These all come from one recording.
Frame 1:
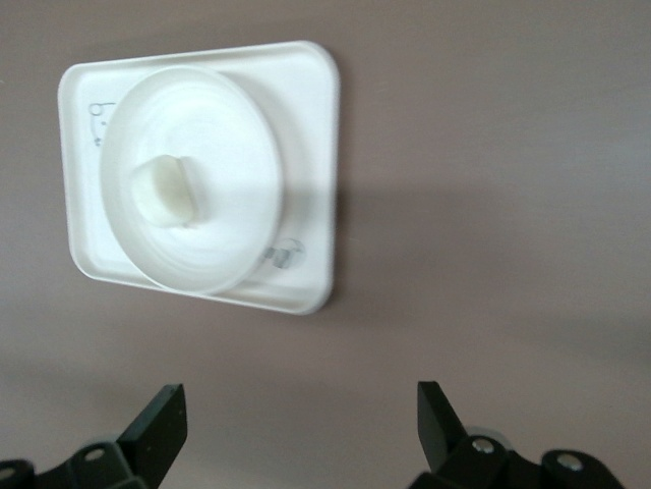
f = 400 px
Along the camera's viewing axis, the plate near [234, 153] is 35 centimetres out.
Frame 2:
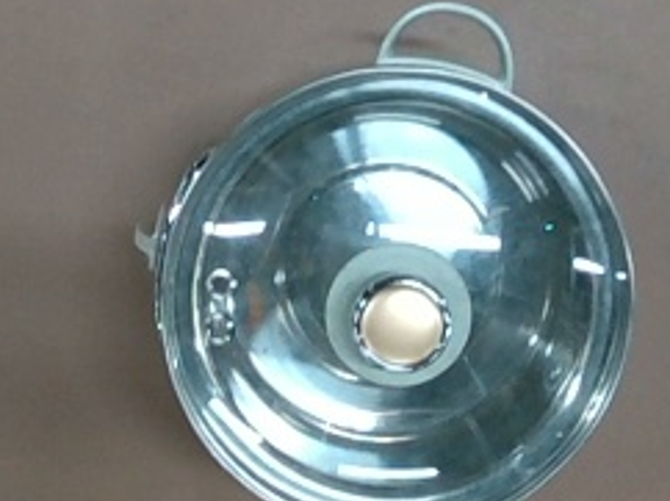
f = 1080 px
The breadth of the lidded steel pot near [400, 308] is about 25 centimetres.
